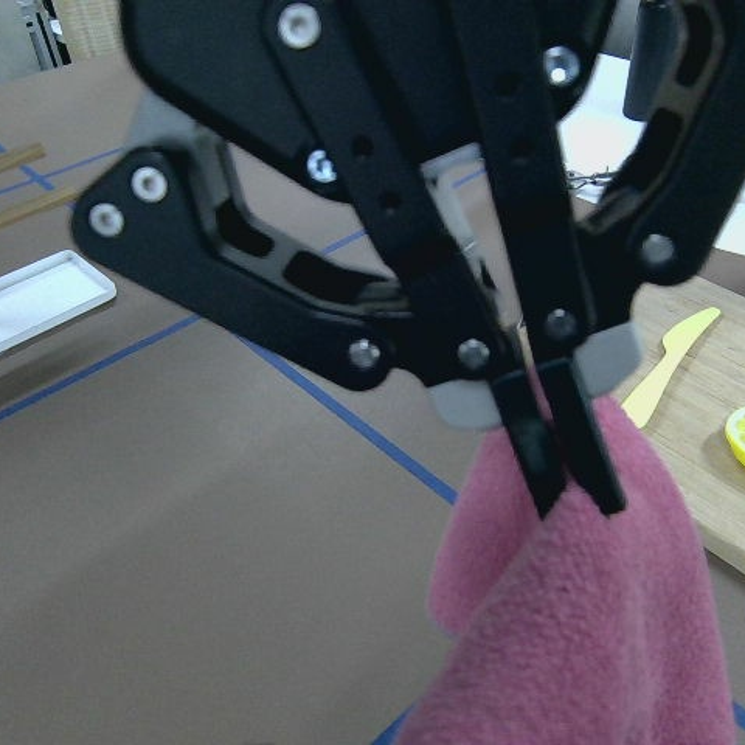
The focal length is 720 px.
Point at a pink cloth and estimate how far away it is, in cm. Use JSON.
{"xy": [582, 612], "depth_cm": 15.2}
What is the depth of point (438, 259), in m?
0.13
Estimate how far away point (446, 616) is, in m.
0.22
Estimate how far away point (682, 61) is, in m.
0.13
